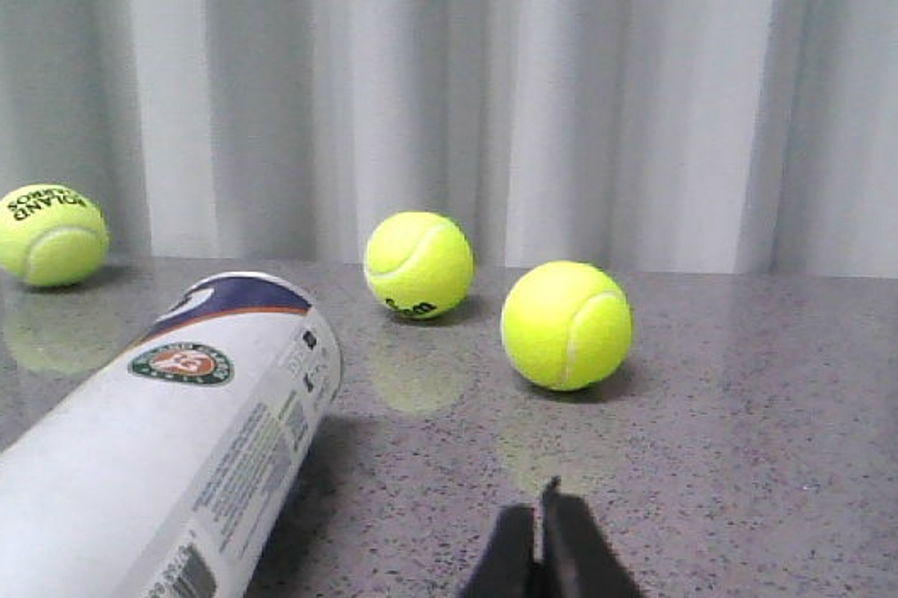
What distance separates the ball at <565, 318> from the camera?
about 40.2 centimeters
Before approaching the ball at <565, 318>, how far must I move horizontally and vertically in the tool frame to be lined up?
right 1.3 centimeters, down 6.3 centimeters
